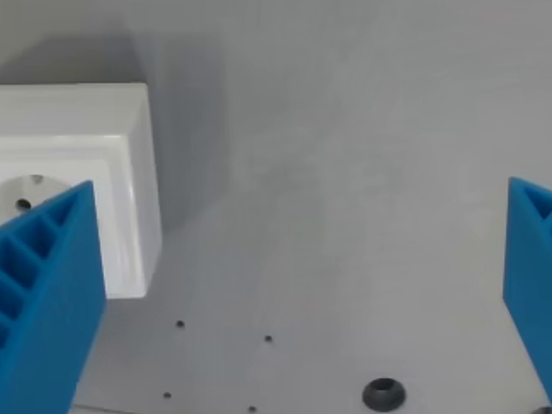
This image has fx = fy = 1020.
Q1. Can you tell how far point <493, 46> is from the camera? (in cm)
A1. 35.6 cm

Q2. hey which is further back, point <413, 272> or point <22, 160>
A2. point <413, 272>

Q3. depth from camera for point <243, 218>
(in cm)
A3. 38.9 cm

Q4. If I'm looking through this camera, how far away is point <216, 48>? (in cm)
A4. 35.9 cm

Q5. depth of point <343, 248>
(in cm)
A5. 39.5 cm

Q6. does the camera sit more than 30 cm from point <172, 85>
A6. yes

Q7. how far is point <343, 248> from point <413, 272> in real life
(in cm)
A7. 2.9 cm

